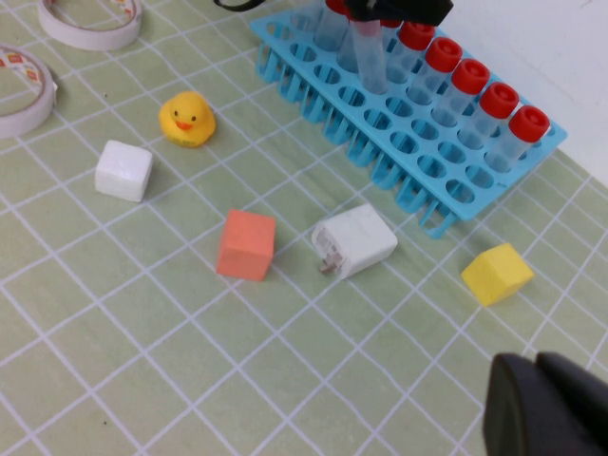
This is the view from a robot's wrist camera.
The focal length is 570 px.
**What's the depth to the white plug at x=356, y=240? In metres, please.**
0.469 m

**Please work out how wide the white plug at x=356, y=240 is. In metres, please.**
0.064 m

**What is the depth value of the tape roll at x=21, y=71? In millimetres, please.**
506 mm

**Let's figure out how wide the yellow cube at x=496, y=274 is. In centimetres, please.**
5.1 cm

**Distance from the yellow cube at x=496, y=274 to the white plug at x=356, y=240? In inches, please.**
4.9 in

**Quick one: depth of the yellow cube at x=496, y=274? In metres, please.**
0.490 m

